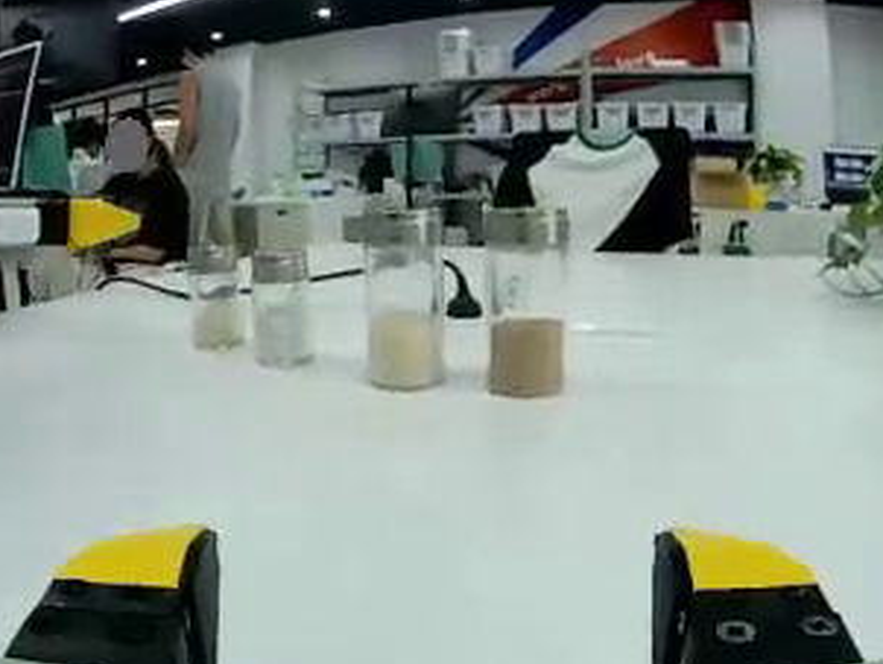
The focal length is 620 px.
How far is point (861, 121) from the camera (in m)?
4.074
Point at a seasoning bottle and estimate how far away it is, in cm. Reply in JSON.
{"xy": [530, 238], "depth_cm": 38.4}
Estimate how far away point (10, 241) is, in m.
0.305
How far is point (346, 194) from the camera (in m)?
4.427
